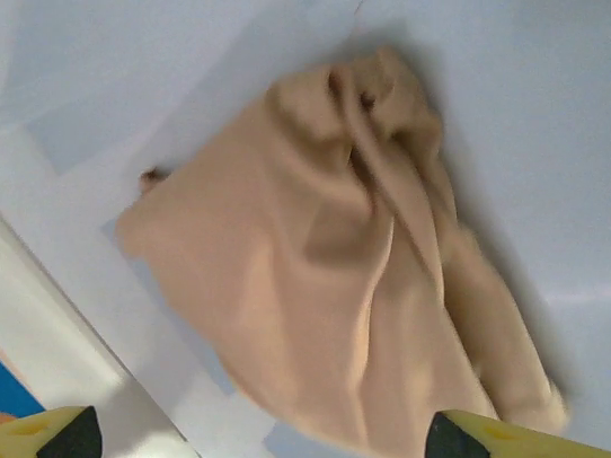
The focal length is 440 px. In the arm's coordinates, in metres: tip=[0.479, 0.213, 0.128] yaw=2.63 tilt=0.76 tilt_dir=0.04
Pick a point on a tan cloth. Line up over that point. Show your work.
Tan cloth: pixel (308, 243)
Going straight down, the gripper lands at: (468, 180)
Gap right in the image: about -0.037 m
Gap up in the image: about -0.026 m
Image right, in the arm's axes = (cos(yaw), sin(yaw)) = (cos(2.63), sin(2.63)) = (-0.872, 0.490)
Image up, in the arm's axes = (-sin(yaw), cos(yaw)) = (-0.490, -0.872)
Move = gap right * image right + gap up * image up = -0.037 * (-0.872, 0.490) + (-0.026) * (-0.490, -0.872) = (0.045, 0.005) m
Target = tip + move = (0.479, 0.213) + (0.045, 0.005) = (0.524, 0.218) m
Distance to move = sqrt(0.045^2 + 0.005^2) = 0.045 m
Lined up to begin with (within 0.02 m)? 0.045 >= 0.02, so no
